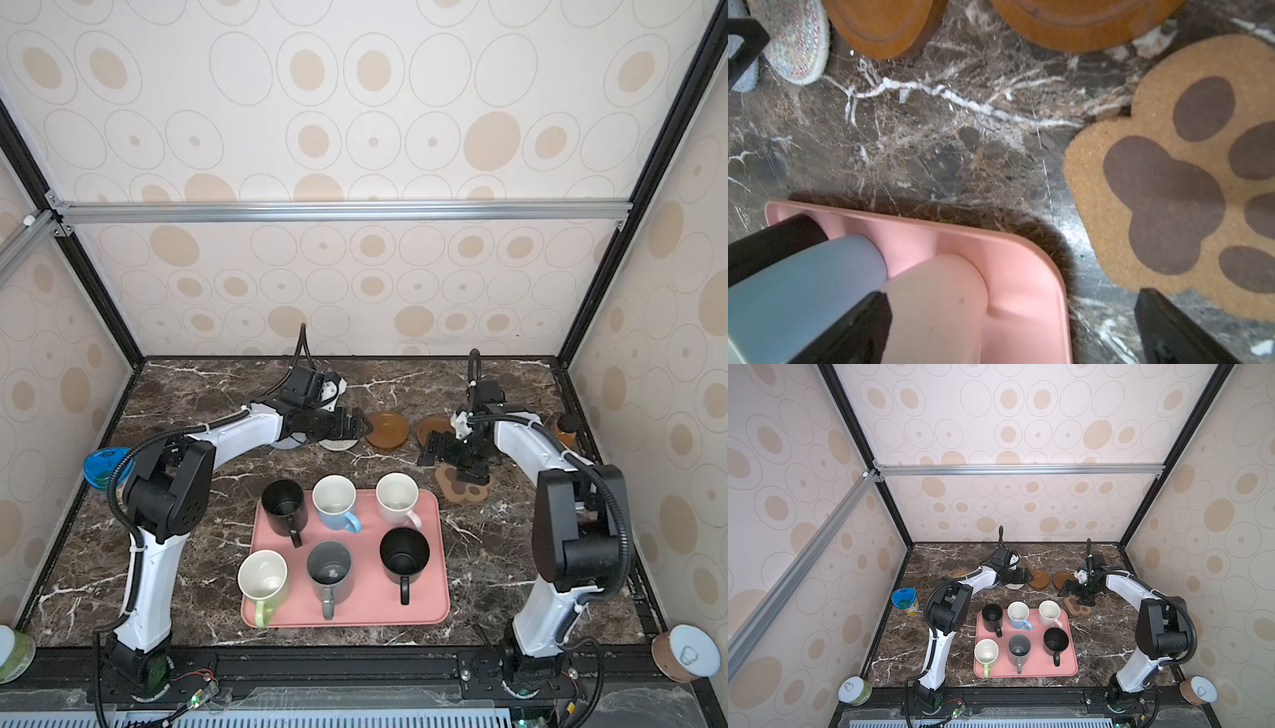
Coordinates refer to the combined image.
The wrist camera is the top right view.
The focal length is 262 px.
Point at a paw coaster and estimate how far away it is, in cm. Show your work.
Pixel: (1225, 174)
Opposite edges: (1224, 36), (1224, 310)
Span in pixels = 310 - 36 = 274 px
Real span ≈ 11.4 cm
Depth = focal length * real span / span in pixels = 262 * 11.4 / 274 = 10.9 cm
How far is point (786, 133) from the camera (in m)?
0.27
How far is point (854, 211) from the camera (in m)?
0.24
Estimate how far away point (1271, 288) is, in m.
0.11
